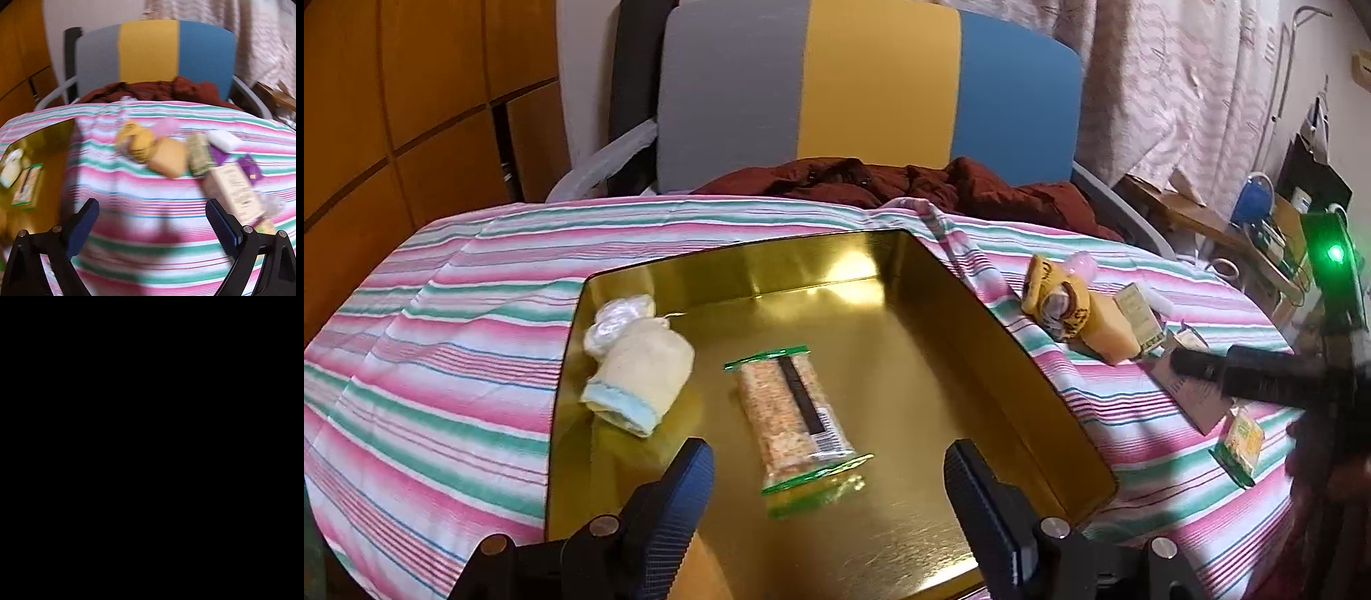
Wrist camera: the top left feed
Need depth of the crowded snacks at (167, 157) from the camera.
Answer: About 0.219 meters
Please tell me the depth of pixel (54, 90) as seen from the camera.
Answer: About 0.734 meters
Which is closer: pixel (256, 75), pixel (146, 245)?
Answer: Pixel (146, 245)
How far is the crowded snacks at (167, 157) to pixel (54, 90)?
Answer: About 0.931 meters
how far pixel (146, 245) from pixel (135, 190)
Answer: About 0.089 meters
